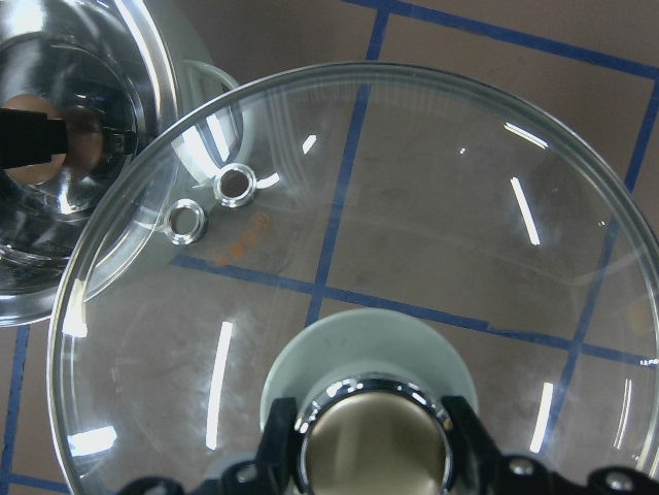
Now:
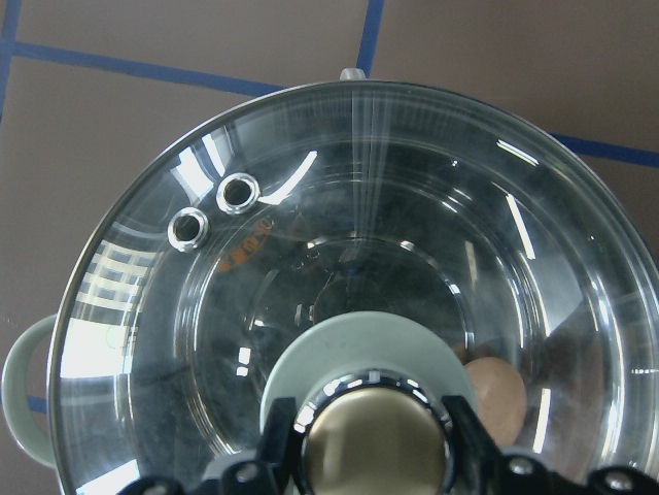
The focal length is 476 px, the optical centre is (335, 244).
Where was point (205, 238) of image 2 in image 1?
moved
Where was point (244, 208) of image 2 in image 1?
moved
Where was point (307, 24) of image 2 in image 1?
out of view
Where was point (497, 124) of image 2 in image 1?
moved
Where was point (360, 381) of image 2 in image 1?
moved
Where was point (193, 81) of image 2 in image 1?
out of view
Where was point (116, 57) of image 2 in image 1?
out of view
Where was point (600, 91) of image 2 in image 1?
out of view
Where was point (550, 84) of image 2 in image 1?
out of view
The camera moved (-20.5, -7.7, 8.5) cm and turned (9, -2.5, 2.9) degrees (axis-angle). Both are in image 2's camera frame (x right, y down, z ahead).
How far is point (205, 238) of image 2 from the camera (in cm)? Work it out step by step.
In image 1: it moved, so can't triangulate
Estimated depth ~ 22.0 cm
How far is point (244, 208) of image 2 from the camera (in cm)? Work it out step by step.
In image 1: it moved, so can't triangulate
Estimated depth ~ 22.3 cm
